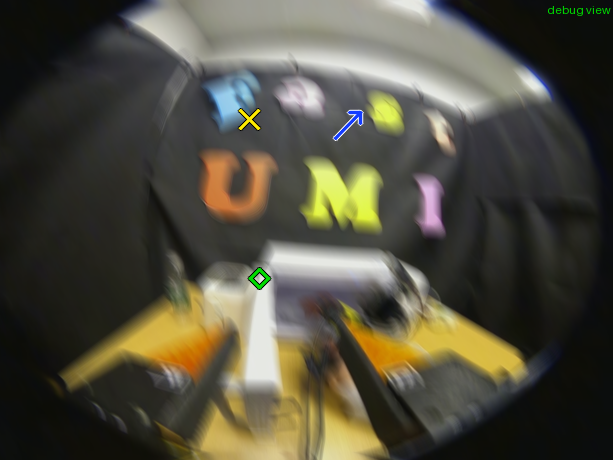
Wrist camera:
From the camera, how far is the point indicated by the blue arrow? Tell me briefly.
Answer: About 879 mm.
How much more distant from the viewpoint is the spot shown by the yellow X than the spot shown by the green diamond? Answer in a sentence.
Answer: It's 427 mm farther away.
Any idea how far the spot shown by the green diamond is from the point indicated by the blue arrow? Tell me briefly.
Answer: roughly 994 mm
